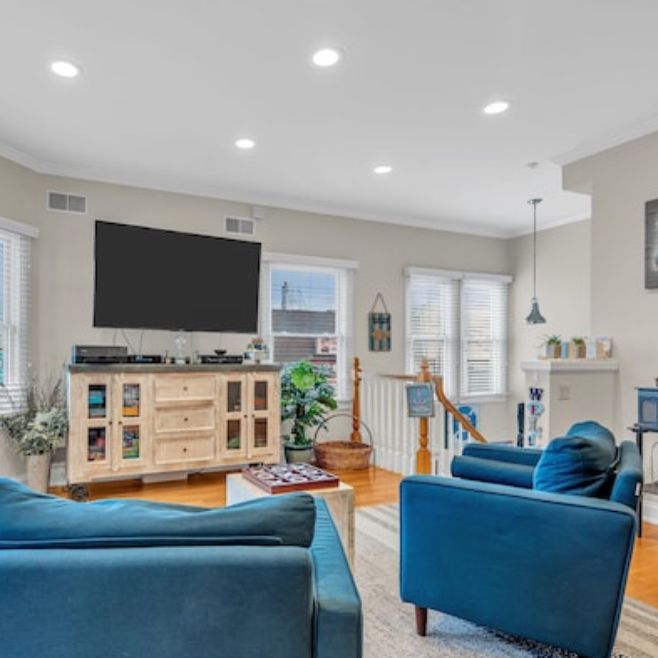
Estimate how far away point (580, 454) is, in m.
1.794
